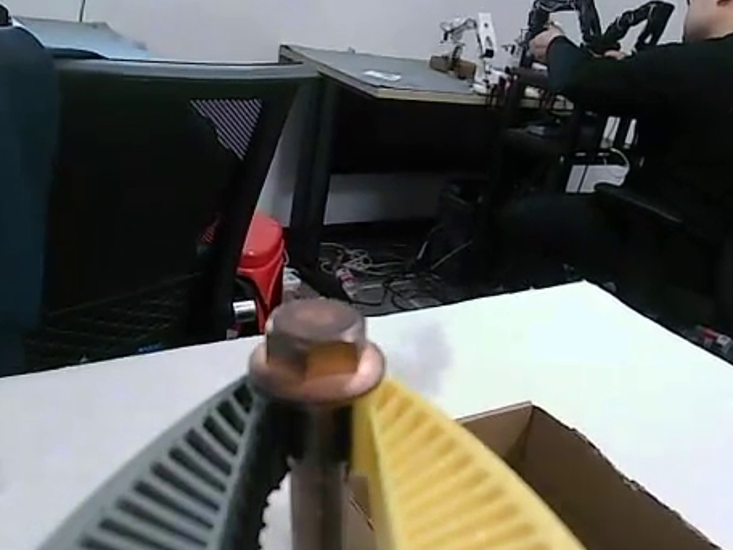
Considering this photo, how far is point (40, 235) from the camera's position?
0.492 m

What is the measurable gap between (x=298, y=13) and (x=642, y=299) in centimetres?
131.4

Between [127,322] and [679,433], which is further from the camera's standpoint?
[127,322]

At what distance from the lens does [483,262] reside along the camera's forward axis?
7.327 ft

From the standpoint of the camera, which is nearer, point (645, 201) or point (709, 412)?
point (709, 412)

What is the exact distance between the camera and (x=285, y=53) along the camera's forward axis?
222.5 cm

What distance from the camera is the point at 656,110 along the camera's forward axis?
168.2 cm

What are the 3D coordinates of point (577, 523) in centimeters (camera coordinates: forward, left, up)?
(41.4, -11.9, -14.0)

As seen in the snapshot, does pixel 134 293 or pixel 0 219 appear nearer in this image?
pixel 0 219

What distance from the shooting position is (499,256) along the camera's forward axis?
2079mm

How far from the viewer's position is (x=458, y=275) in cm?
233.1

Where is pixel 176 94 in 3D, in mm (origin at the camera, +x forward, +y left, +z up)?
(574, 151, 144)

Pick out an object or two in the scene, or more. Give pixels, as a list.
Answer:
- upright bolt [315, 346]

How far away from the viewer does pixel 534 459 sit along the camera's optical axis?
44.1 centimetres

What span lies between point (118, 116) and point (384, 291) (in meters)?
1.800

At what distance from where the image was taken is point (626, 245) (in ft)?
5.764

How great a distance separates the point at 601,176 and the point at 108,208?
179.3cm

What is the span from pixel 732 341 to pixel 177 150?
1.603 meters
